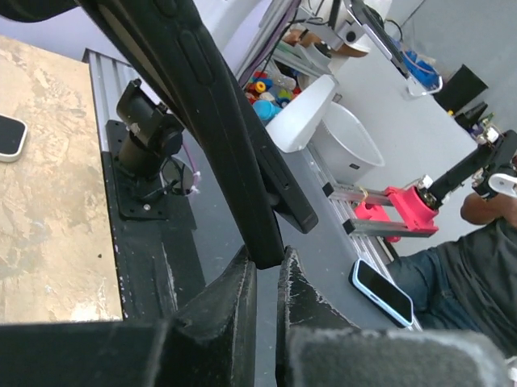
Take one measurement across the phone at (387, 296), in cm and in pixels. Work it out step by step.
Real span ≈ 16.6 cm
Endpoints: (353, 266), (412, 319)
Span in pixels = √((412 − 353)² + (319 − 266)²) = 79 px
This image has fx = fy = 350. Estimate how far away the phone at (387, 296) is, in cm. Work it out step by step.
Depth = focal length × real span ÷ span in pixels = 350 × 16.6 ÷ 79 = 73.5 cm
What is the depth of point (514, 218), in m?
0.873
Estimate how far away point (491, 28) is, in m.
2.464
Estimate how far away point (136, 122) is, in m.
0.453
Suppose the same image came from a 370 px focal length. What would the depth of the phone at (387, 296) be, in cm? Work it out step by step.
Depth = focal length × real span ÷ span in pixels = 370 × 16.6 ÷ 79 = 77.7 cm
